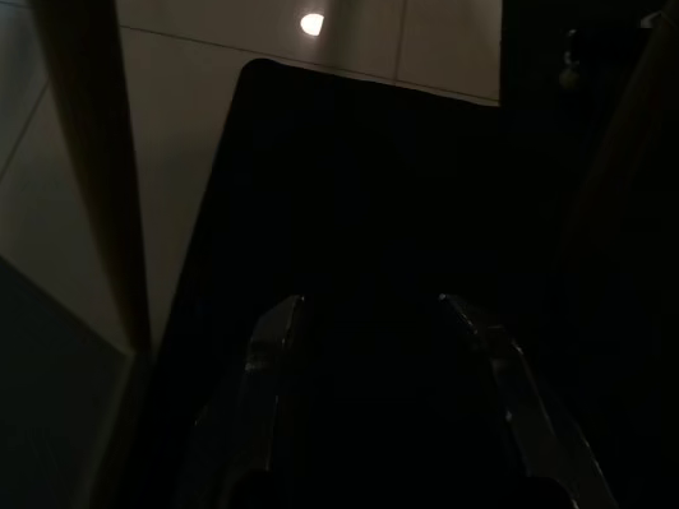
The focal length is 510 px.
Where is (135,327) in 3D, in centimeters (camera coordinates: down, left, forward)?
(8.6, 24.1, 60.1)

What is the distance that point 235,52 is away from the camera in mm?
941

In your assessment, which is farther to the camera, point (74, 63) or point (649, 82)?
point (649, 82)

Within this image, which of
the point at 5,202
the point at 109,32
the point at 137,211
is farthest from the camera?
the point at 5,202

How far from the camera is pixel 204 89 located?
90.2 centimetres

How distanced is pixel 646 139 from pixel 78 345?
0.613 m

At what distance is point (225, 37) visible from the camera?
0.952 metres

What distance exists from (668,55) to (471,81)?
537 mm

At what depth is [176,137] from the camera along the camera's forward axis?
0.861 metres

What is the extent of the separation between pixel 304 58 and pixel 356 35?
0.121 metres

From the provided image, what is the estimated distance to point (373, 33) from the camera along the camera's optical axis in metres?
0.992

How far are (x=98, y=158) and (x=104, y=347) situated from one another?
25.7 cm

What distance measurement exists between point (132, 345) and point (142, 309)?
0.072m

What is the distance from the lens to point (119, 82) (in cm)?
33.8

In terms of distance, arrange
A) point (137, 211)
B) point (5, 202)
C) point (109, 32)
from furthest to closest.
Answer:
point (5, 202) → point (137, 211) → point (109, 32)

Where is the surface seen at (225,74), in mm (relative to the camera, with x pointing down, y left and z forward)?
(-328, 206, 919)

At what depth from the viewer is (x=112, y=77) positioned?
32.7cm

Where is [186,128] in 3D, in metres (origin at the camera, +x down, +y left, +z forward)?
(-0.218, 0.260, 0.869)

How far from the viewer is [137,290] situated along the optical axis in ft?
1.791

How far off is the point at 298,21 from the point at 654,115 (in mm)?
698

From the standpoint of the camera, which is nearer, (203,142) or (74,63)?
(74,63)

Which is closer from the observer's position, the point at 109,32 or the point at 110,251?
the point at 109,32

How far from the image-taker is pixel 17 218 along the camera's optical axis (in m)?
0.783
